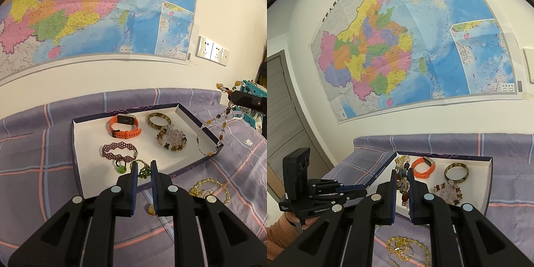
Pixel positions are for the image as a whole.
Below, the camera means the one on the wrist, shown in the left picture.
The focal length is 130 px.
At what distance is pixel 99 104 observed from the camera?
0.334 meters

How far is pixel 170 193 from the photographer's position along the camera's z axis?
0.072 m

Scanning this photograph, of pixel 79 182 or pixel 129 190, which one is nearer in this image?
pixel 129 190

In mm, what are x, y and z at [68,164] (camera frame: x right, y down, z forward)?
(-122, 58, 207)

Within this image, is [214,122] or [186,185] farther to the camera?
[214,122]

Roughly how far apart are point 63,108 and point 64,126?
53 mm

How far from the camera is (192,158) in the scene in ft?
0.790

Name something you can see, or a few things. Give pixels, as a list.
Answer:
- purple plaid sheet (25, 164)
- mixed-bead necklace (210, 131)

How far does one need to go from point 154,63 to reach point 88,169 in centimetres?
34.0

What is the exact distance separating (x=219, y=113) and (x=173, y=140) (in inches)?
11.75

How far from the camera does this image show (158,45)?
301mm

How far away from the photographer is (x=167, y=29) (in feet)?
0.890

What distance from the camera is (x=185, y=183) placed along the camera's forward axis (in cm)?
19.9

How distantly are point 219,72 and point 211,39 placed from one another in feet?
0.629

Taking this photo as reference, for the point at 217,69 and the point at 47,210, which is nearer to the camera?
the point at 47,210

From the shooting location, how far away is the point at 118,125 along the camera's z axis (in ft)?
0.974

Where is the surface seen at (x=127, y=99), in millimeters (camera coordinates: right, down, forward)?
(-19, -100, 358)

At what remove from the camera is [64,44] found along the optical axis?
0.696 ft
